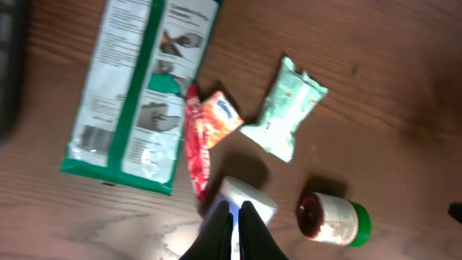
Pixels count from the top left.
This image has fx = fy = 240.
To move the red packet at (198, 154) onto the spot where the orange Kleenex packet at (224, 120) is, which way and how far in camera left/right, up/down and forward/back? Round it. 3 cm right, 4 cm up, 1 cm forward
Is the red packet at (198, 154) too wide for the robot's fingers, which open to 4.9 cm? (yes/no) no
